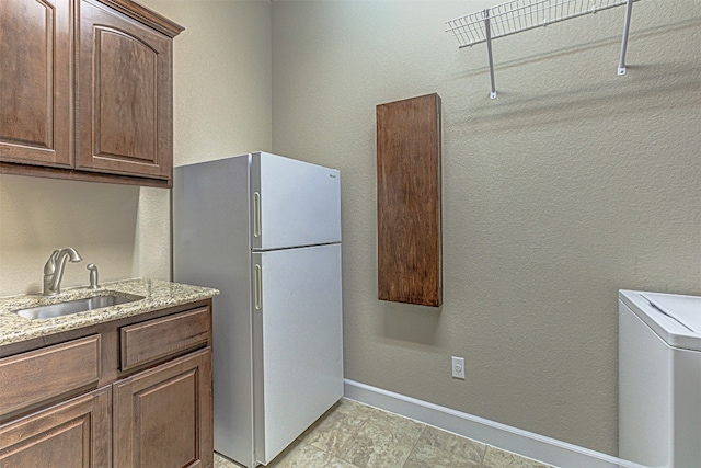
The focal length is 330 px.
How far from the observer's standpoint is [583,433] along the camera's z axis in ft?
5.32

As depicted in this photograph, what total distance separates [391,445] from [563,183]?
166 centimetres

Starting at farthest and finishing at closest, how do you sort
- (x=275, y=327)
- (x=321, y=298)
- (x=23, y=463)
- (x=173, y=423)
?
1. (x=321, y=298)
2. (x=275, y=327)
3. (x=173, y=423)
4. (x=23, y=463)

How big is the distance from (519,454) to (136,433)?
1.83m

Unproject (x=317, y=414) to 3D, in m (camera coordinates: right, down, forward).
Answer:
(-0.20, 1.09, 2.00)

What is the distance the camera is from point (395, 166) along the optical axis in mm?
2018

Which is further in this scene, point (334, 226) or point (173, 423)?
point (334, 226)

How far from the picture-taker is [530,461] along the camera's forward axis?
5.60ft

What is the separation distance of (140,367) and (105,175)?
83 centimetres

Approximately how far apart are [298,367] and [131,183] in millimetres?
1262

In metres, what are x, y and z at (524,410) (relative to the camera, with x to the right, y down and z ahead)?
(0.92, 0.93, 1.76)

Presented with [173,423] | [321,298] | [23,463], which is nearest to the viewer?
[23,463]

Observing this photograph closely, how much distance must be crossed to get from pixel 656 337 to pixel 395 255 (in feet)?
4.00

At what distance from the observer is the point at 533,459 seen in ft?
5.65

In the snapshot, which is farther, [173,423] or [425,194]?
[425,194]

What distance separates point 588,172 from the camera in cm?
159

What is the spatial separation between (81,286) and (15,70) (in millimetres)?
960

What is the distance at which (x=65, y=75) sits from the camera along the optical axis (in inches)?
50.9

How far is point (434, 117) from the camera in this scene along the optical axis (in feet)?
6.25

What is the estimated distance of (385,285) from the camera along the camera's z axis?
2.08 m

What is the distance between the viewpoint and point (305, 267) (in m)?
1.90

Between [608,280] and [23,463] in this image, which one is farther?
[608,280]

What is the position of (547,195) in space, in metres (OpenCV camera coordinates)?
(1.00, -0.19, 1.68)
